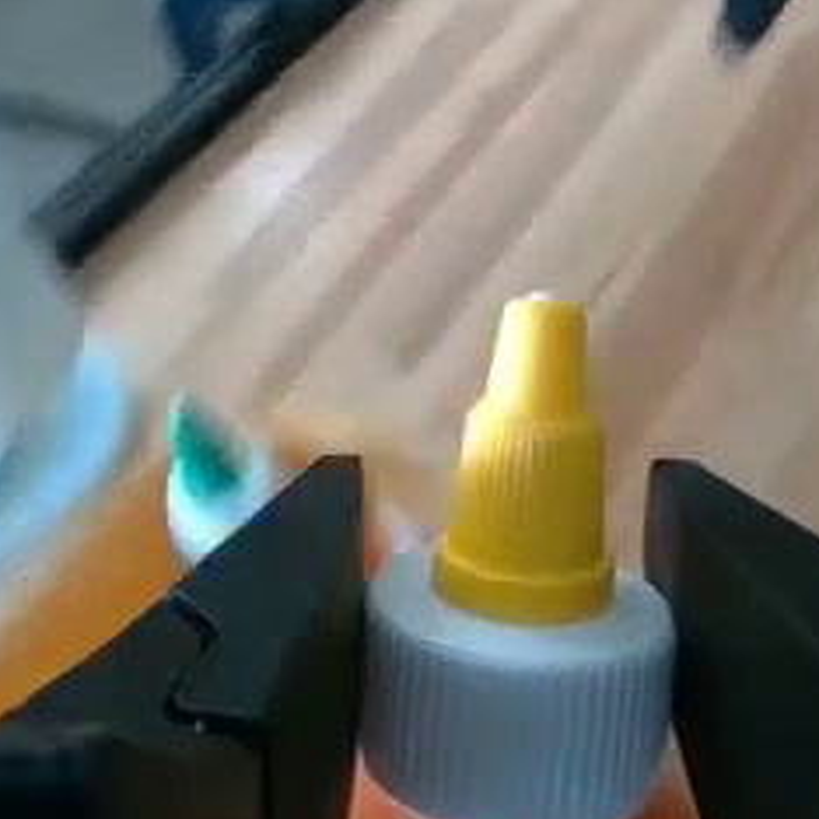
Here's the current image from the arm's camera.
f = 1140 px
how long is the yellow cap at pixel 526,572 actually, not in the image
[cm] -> 2.5 cm
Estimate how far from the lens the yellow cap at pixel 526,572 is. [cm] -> 8.9 cm
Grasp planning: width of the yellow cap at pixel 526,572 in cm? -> 1.1 cm
